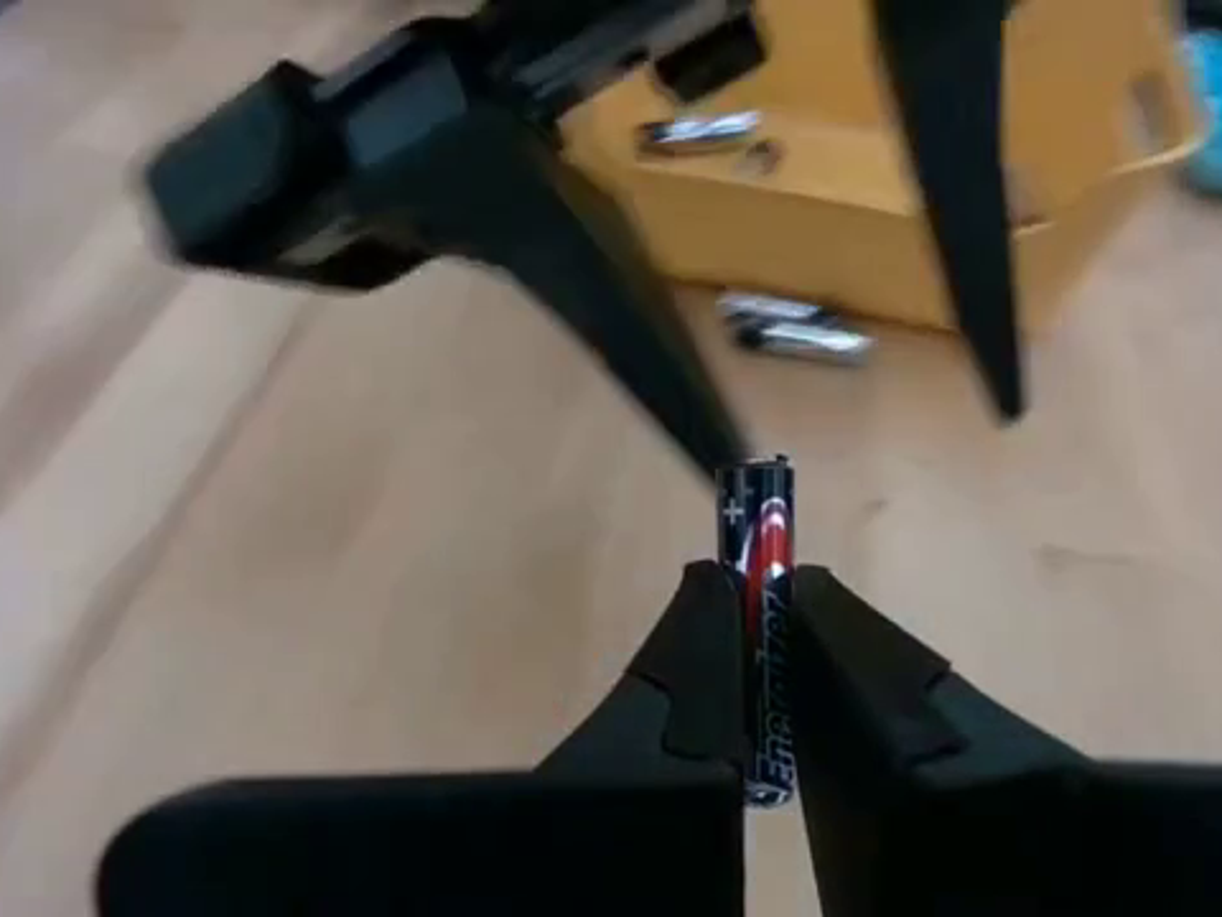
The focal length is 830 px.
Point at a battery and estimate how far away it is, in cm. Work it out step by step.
Location: (757, 482)
Edges: (754, 462), (754, 806)
Span in pixels = 806 - 462 = 344 px
Actual span ≈ 3.9 cm
Depth = focal length * actual span / span in pixels = 830 * 3.9 / 344 = 9.4 cm
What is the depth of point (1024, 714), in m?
0.199
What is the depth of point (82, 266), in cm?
28.1
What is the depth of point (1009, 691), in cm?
20.2
